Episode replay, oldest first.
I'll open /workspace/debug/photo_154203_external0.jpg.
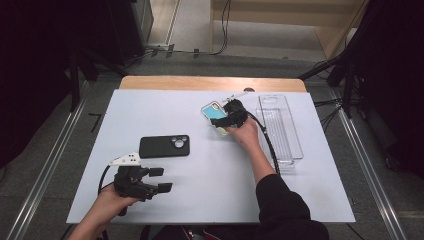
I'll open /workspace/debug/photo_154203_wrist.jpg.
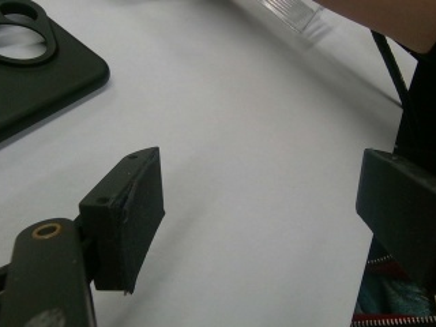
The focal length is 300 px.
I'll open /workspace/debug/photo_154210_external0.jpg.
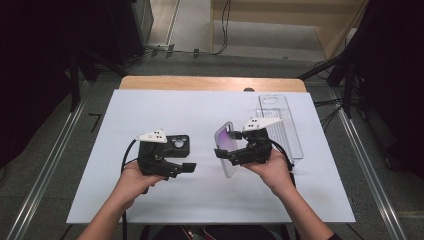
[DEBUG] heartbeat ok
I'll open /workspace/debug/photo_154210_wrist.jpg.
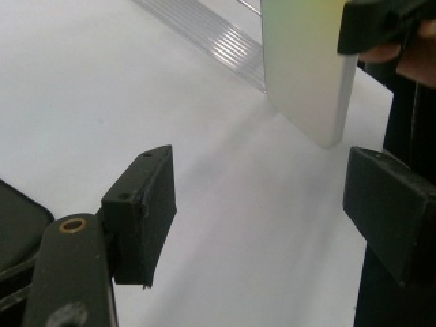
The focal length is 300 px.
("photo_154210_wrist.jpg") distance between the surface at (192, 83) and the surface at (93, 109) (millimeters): 106
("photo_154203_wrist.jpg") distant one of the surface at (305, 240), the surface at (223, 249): surface at (305, 240)
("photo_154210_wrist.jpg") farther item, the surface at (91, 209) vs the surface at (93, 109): surface at (93, 109)
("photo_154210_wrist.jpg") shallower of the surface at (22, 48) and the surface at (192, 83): surface at (22, 48)
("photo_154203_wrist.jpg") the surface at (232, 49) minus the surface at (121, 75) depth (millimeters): 73
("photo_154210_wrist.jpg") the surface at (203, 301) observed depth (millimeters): 188
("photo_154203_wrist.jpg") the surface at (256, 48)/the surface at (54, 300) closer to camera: surface at (54, 300)
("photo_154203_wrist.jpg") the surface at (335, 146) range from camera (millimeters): 256
